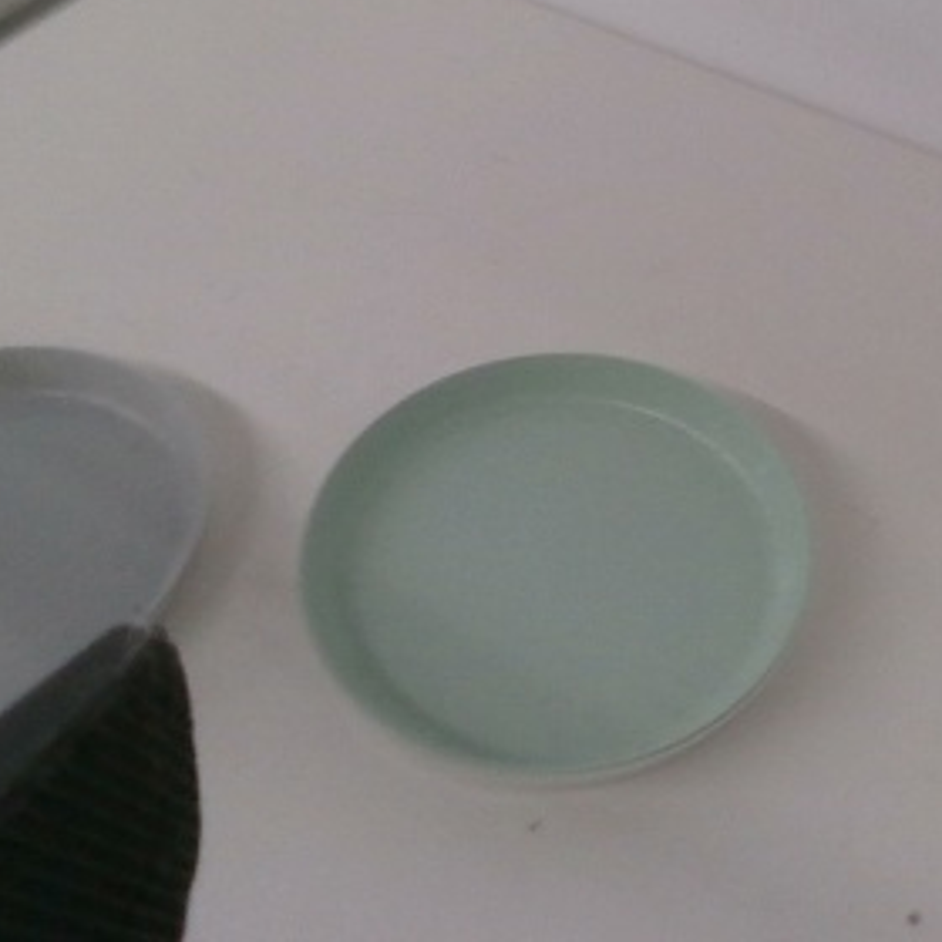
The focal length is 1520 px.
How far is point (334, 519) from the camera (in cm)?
56.7
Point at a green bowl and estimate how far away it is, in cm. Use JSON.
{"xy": [560, 533], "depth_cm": 57.1}
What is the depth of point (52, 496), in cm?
59.6
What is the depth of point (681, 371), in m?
0.601
